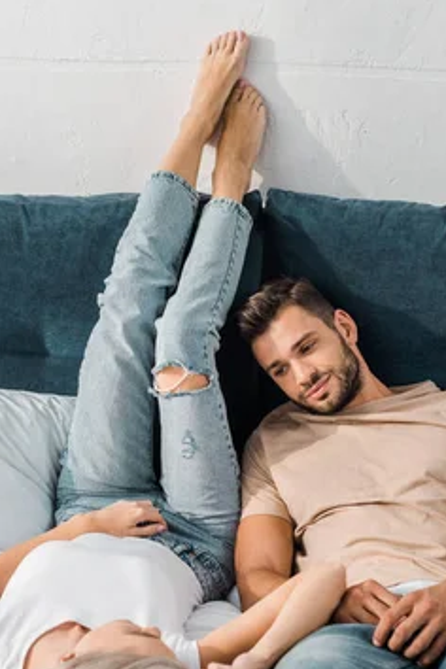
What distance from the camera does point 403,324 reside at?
96.9 inches

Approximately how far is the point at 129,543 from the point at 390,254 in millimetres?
742

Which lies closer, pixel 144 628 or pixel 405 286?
pixel 144 628

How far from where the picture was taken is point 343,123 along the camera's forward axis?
2658 millimetres

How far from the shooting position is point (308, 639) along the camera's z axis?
6.25ft

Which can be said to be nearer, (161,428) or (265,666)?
(265,666)

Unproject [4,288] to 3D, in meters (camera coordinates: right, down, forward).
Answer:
(-0.41, -0.09, 2.53)

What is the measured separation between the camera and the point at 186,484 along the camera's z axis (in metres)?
2.33

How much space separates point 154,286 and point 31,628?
2.43ft

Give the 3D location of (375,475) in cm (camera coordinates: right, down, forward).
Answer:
(26, 24, 225)

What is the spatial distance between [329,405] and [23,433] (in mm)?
572

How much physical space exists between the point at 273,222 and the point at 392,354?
1.13 feet

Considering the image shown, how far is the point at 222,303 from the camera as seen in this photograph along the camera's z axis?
7.96ft

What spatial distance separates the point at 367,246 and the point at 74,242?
55 centimetres

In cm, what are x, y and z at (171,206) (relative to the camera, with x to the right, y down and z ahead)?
(-10, -24, 251)

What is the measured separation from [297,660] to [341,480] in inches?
19.6

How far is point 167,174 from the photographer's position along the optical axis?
254 cm

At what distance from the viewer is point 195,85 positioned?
2661mm

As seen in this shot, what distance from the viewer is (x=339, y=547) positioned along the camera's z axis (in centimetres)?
218

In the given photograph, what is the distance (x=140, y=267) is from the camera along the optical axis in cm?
245

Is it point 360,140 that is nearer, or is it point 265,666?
point 265,666
